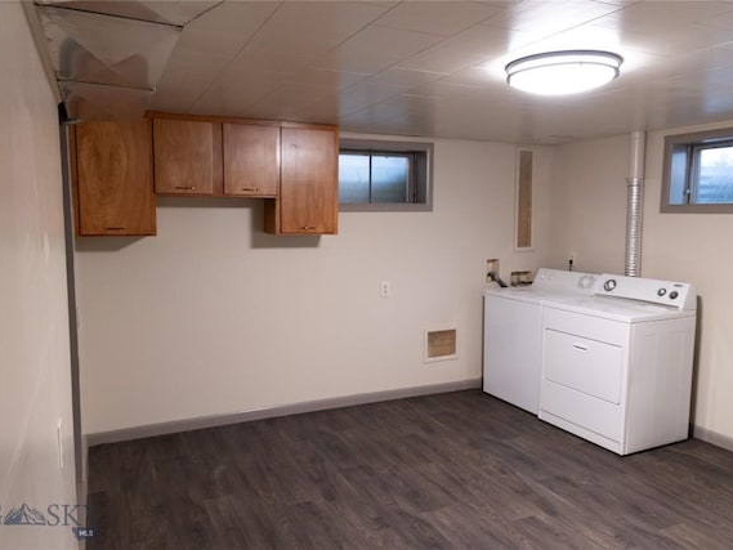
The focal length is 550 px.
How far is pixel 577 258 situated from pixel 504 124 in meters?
1.65

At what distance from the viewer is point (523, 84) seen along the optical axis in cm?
243

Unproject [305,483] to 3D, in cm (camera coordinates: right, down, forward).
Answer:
(-36, 123, 321)

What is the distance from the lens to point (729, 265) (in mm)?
3706

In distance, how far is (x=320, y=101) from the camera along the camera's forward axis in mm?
3082

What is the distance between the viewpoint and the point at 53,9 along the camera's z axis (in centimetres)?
110

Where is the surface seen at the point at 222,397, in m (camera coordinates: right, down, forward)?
(-1.07, 0.91, 4.04)

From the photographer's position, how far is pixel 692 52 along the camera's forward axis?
7.16 feet

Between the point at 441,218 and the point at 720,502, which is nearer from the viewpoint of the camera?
the point at 720,502

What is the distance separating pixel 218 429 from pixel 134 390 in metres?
0.65

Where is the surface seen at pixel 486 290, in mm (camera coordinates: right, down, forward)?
(1072, 138, 4926)

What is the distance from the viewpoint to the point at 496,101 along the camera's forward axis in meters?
3.11

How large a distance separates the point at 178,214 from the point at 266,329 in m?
1.05

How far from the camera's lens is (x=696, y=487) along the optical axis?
3.22 meters

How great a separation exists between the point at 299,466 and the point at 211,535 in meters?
0.81

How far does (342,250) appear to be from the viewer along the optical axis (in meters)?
4.34

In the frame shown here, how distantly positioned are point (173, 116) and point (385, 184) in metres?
1.82

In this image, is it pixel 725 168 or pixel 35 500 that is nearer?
pixel 35 500

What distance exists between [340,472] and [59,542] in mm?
2246

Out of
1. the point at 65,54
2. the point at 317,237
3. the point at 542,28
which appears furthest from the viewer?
the point at 317,237

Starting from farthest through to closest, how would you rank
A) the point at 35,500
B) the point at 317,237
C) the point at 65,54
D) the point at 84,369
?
1. the point at 317,237
2. the point at 84,369
3. the point at 65,54
4. the point at 35,500

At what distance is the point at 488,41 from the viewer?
6.73ft

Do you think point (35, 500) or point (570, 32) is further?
point (570, 32)
